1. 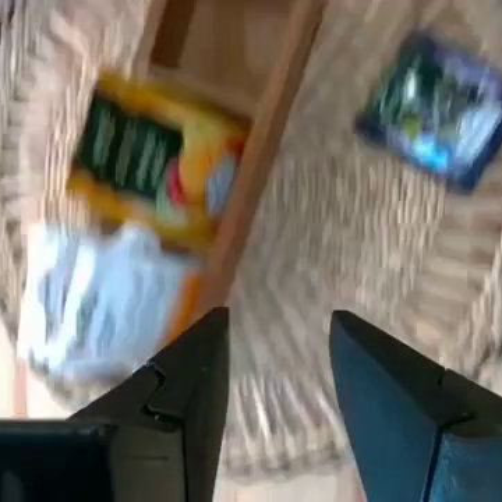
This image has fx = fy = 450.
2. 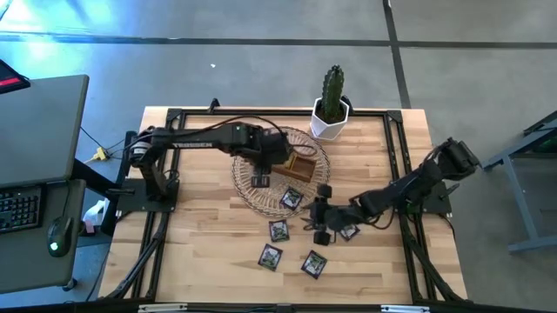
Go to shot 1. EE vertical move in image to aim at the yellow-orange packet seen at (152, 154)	up
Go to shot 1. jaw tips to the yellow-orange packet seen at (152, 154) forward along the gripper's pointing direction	139 mm
